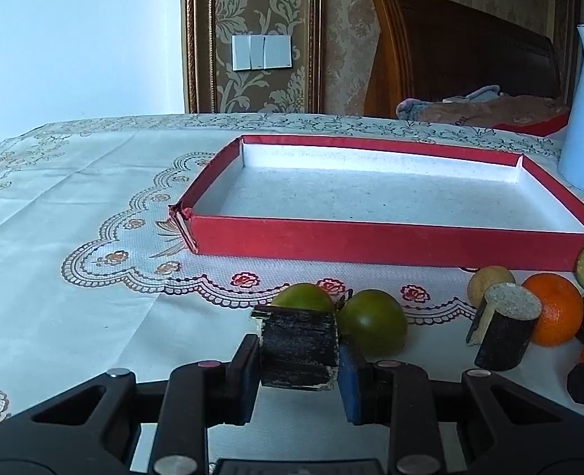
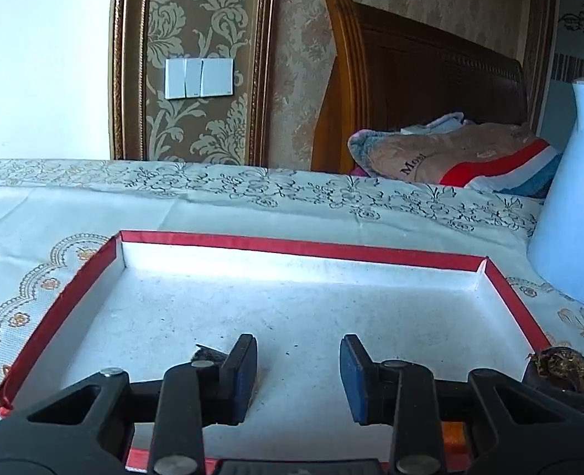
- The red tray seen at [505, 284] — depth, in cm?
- ~30cm.
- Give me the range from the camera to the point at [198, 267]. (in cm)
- ~33cm.
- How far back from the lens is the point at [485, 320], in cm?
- ~31cm.
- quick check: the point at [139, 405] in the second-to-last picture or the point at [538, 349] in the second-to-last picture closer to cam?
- The point at [139, 405] in the second-to-last picture.
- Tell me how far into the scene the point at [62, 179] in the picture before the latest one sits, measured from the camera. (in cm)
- ~42cm.
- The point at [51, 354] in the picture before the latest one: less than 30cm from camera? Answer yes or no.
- Yes.
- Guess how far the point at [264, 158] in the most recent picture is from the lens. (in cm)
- ~117cm.
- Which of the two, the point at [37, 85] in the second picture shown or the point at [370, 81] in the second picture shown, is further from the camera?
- The point at [370, 81] in the second picture shown.
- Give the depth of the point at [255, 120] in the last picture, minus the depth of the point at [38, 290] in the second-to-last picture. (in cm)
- 81cm.
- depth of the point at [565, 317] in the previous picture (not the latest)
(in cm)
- ~19cm.
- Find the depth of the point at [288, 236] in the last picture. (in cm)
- ~42cm.
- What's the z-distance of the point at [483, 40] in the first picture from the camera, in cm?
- ~153cm.
